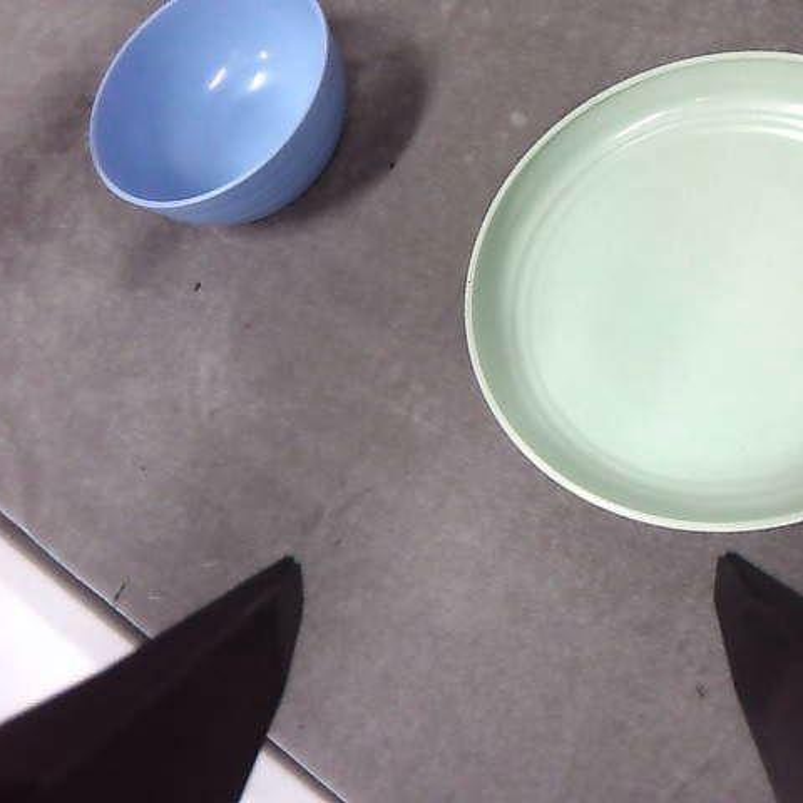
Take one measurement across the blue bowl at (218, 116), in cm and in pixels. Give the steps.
True size ≈ 12.7 cm
Edge pixels: (92, 112), (343, 112)
Apparent size = 343 - 92 = 251 px
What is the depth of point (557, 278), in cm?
33.7
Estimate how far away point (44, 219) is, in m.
0.459
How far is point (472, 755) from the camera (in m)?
0.289
